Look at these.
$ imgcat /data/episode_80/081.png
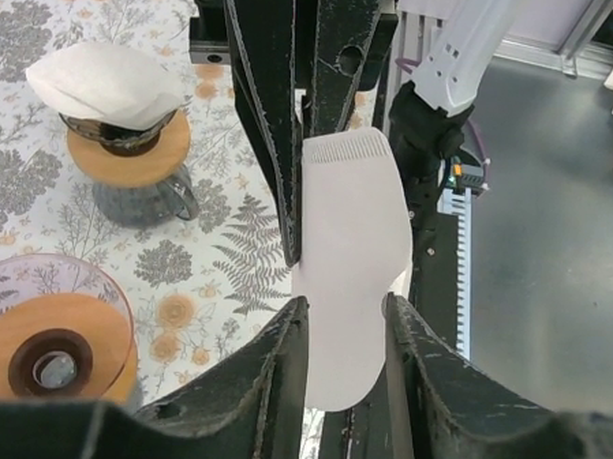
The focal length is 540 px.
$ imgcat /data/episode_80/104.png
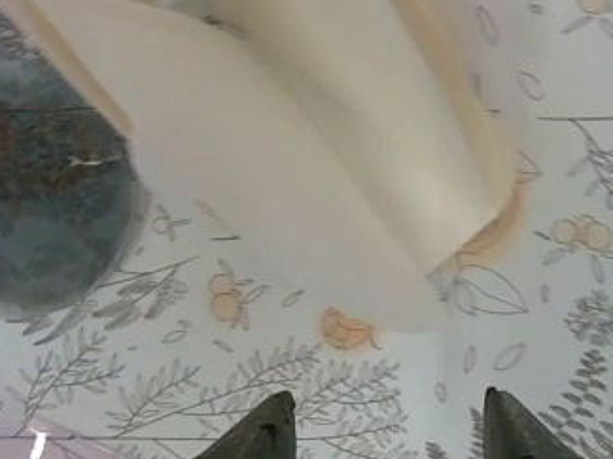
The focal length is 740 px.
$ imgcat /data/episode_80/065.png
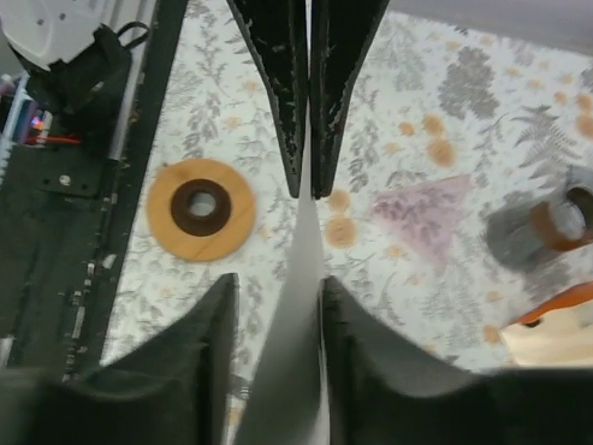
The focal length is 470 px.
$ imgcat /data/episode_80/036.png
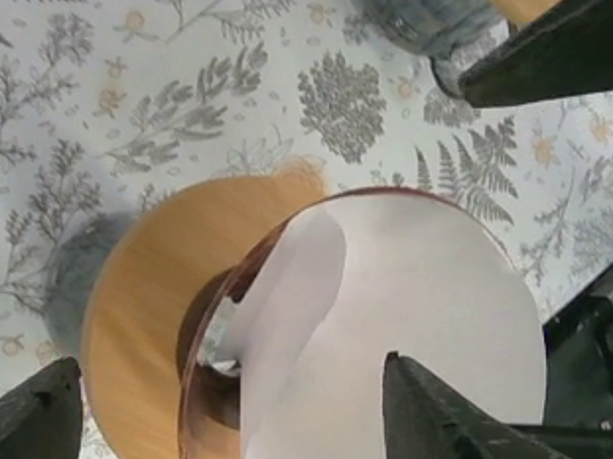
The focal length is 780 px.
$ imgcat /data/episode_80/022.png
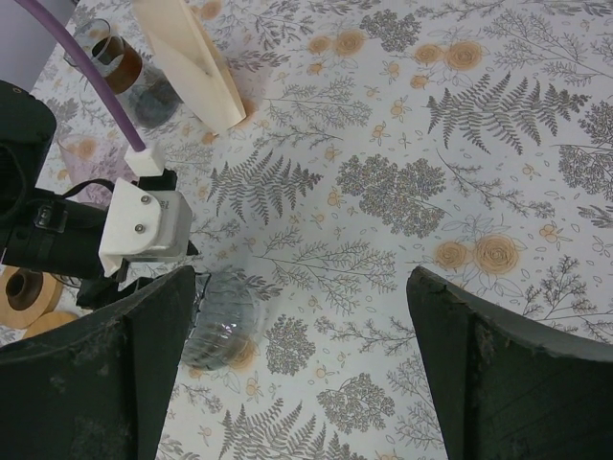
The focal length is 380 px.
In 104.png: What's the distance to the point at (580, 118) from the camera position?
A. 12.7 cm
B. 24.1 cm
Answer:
B. 24.1 cm
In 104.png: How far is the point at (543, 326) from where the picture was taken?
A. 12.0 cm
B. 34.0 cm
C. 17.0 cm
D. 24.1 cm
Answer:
D. 24.1 cm
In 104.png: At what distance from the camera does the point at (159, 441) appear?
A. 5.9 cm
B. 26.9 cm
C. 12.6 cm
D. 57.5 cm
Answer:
B. 26.9 cm
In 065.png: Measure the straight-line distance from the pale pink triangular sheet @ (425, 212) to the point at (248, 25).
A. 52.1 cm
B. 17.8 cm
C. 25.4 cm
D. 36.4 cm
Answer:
A. 52.1 cm
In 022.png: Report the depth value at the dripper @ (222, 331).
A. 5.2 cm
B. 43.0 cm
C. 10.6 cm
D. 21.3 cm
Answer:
B. 43.0 cm
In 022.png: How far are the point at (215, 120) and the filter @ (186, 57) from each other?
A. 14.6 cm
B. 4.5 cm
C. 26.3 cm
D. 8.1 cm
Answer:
D. 8.1 cm
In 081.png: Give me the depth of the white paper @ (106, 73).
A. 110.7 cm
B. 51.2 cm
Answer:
B. 51.2 cm
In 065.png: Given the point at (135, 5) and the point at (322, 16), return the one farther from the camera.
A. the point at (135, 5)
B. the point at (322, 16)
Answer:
A. the point at (135, 5)
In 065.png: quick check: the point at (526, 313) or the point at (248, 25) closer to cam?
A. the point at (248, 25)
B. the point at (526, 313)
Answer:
A. the point at (248, 25)
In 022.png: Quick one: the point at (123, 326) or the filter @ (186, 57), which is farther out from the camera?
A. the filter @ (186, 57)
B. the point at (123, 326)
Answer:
A. the filter @ (186, 57)
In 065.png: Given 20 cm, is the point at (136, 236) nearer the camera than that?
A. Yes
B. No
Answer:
B. No
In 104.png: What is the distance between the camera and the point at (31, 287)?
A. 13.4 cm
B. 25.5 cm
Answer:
B. 25.5 cm
